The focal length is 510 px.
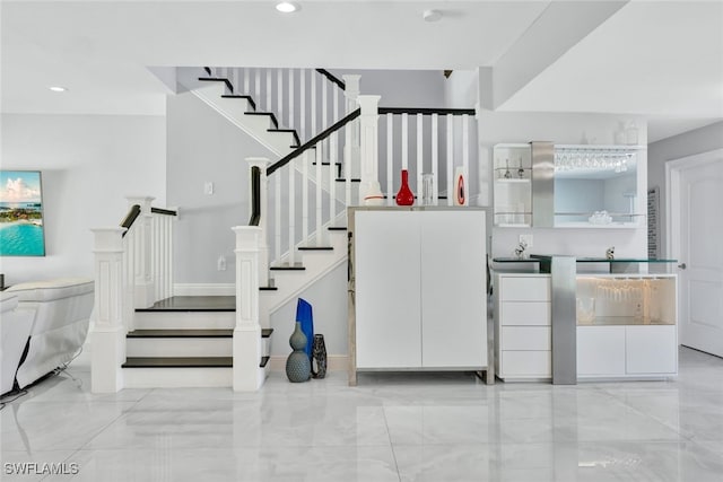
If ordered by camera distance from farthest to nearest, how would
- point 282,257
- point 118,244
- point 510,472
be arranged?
point 282,257 → point 118,244 → point 510,472

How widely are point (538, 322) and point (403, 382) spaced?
47.6 inches

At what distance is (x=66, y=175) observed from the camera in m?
6.05

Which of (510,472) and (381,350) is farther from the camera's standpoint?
(381,350)

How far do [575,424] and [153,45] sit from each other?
414 cm

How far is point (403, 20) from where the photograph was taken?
3578mm

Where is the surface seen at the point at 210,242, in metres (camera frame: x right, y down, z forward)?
(-1.68, 0.01, 5.64)

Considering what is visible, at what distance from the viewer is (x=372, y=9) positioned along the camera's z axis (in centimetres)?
339

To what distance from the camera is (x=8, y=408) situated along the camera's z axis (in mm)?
3527

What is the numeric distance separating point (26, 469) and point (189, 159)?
363 cm

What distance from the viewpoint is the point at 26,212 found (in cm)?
598

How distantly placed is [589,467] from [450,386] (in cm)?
159

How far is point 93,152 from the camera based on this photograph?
6059mm

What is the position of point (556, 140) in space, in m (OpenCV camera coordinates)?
(1.80, -0.93, 4.68)

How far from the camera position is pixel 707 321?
529 centimetres

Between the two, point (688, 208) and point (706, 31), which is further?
point (688, 208)

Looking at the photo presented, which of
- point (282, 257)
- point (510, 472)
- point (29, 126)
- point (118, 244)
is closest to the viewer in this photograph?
point (510, 472)

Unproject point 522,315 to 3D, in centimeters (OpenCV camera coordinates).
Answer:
(132, 61, 414)

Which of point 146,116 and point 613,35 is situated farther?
point 146,116

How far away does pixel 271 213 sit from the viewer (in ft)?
18.6

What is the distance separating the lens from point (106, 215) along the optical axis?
6.07 metres

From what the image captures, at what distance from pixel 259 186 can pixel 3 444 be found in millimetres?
2595

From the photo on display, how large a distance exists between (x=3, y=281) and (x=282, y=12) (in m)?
4.88
